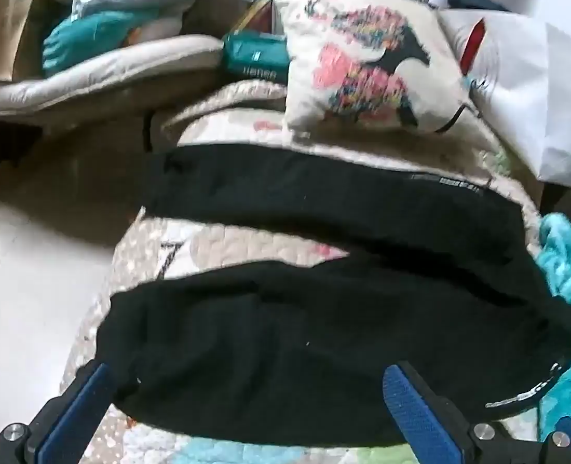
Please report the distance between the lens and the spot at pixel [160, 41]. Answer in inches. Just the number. 18.8
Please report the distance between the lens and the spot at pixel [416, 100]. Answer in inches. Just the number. 17.2
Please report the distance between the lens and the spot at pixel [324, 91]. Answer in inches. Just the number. 16.8
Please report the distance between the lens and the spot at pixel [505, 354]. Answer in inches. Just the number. 9.9
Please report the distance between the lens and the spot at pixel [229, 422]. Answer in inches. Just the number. 6.7
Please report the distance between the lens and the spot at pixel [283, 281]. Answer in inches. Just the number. 9.6
